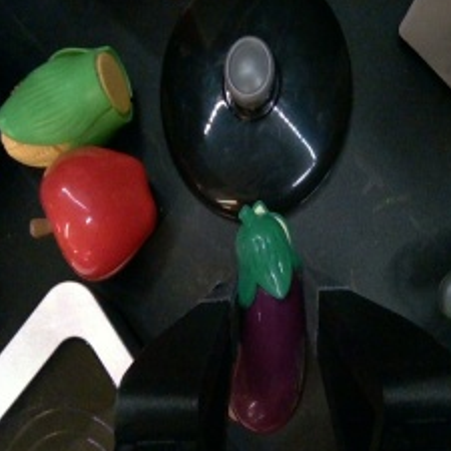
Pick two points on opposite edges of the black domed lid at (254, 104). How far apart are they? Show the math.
Physical span: about 11.0 cm
Edges: (163, 104), (349, 104)
Span in the image = 349 - 163 = 186 px
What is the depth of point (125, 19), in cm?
20.0
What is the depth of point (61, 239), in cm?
15.3
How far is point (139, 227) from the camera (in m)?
0.166
